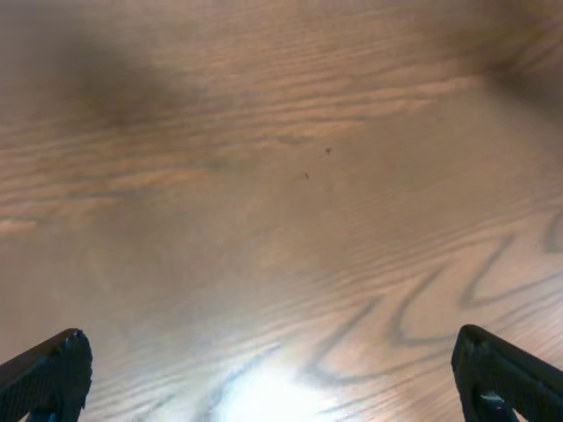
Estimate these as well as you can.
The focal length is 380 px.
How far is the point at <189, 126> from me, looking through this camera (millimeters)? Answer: It's roughly 376 millimeters from the lens.
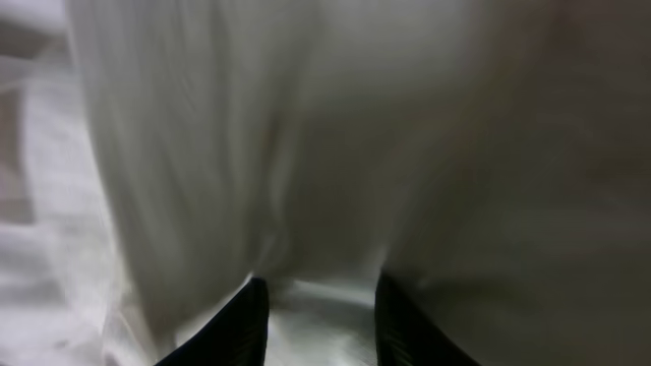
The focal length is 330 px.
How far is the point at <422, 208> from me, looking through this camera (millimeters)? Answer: It's roughly 94 millimeters from the lens.
